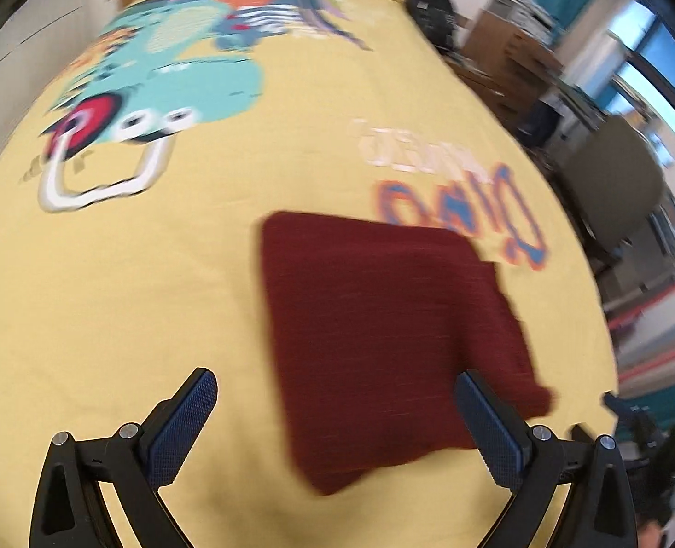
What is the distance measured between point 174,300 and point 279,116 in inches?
12.42

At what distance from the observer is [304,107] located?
1.353 ft

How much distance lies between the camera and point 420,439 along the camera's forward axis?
187 mm

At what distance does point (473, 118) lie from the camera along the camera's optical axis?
1.938 ft

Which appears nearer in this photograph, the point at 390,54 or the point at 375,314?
the point at 375,314

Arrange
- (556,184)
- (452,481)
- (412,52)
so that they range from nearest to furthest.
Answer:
(452,481), (412,52), (556,184)

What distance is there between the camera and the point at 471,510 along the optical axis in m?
0.211

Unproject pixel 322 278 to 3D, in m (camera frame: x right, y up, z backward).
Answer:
(-0.012, -0.004, -0.227)

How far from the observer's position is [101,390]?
0.181 m

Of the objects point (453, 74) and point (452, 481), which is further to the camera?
point (453, 74)

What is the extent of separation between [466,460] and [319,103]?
0.561 m

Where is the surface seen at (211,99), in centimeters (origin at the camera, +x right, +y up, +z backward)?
(-21.1, 30.0, -38.0)

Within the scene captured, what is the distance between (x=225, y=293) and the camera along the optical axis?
0.255 meters

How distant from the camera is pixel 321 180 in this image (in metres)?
0.342

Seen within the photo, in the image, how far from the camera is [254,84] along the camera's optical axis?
0.423 metres

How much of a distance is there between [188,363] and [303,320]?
0.379 ft

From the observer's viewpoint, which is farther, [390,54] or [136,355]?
[390,54]

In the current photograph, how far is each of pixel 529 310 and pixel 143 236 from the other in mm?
508

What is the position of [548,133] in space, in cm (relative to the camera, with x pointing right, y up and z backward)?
(128.9, 88.0, -122.0)

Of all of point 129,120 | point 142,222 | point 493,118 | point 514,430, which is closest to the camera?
point 514,430

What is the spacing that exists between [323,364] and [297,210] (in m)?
0.181

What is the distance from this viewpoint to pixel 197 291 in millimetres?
249

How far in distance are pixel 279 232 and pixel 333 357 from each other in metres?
0.124
